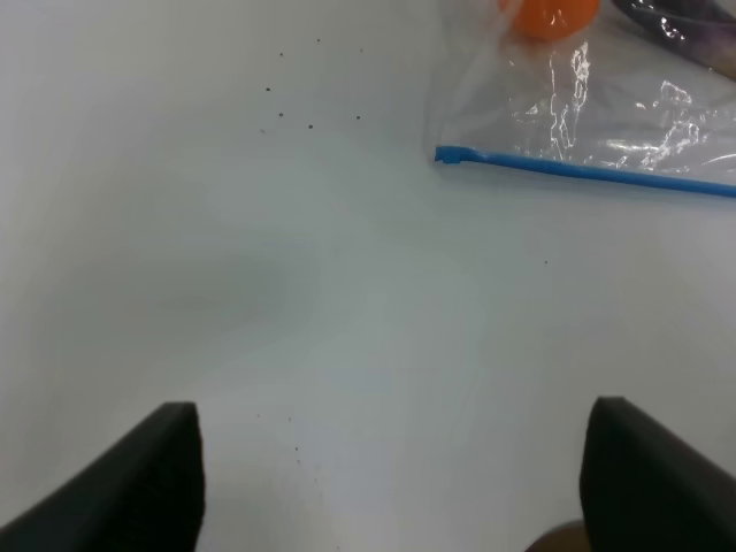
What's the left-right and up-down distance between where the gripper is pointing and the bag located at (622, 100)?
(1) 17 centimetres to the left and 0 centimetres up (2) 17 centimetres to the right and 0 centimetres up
2
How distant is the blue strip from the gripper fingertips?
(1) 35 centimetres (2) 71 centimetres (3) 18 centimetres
1
